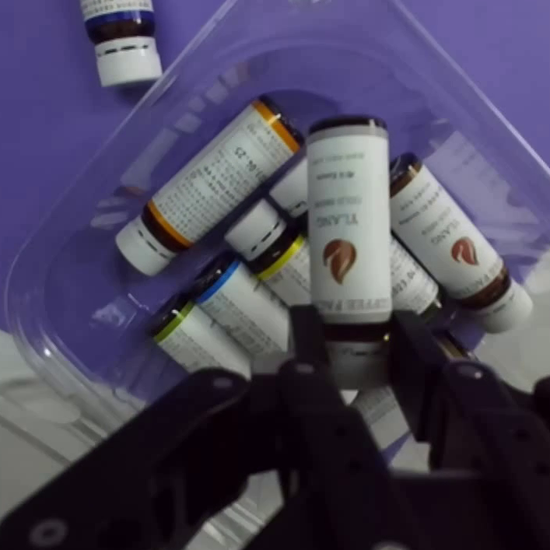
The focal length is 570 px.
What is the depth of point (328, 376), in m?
0.126
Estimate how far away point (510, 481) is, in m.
0.086
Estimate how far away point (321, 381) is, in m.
0.123
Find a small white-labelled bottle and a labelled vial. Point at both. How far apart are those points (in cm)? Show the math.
Small white-labelled bottle: pixel (120, 26), depth ≈ 18.9 cm
Labelled vial: pixel (259, 141), depth ≈ 19.7 cm
Difference in the image plane ≈ 5.8 cm
Depth difference = 19.7 − 18.9 = 0.8 cm
Straight-line distance = √(difference in the image plane² + depth difference²) = √(5.8² + 0.8²) = 5.9 cm
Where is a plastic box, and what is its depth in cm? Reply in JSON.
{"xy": [338, 55], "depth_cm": 21.2}
